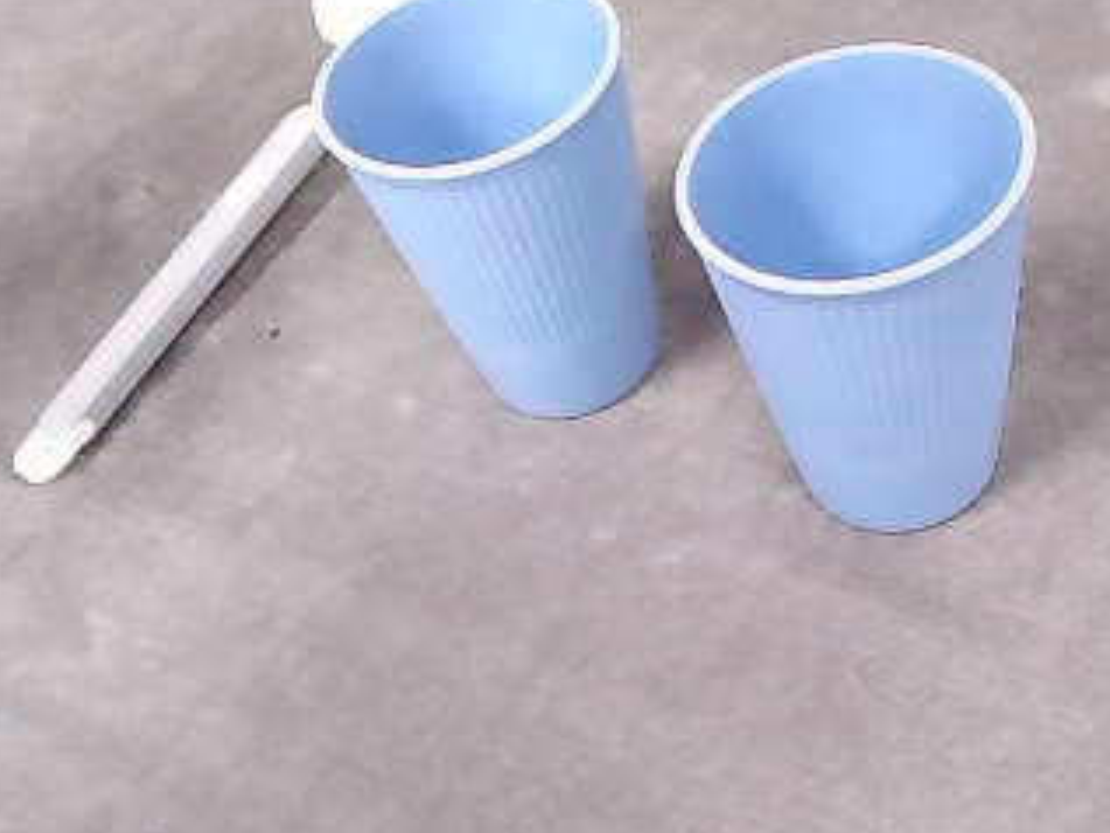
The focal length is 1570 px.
<question>Tell me how wide the cup @ <852, 194> is. Reply in plain English.</question>
<answer>0.073 metres wide.</answer>
<question>From the image, estimate how long the cup @ <852, 194> really is. Reply in plain English.</question>
<answer>Probably 0.116 metres.</answer>
